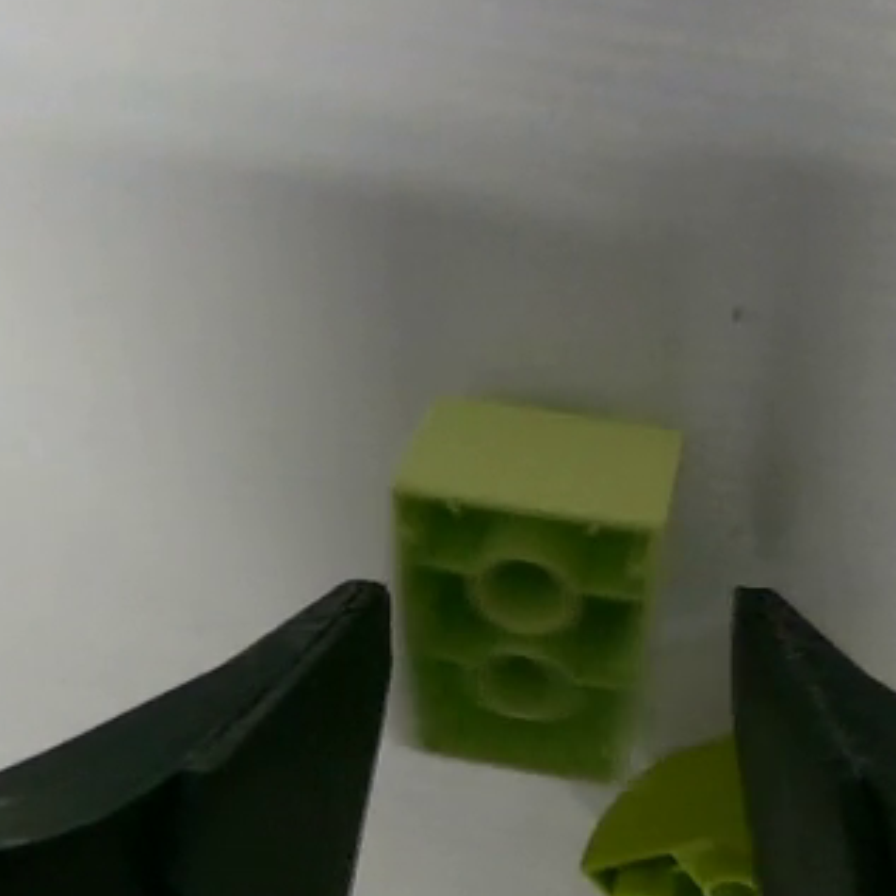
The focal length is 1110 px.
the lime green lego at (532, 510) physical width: 3cm.
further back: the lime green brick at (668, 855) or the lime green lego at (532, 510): The lime green brick.
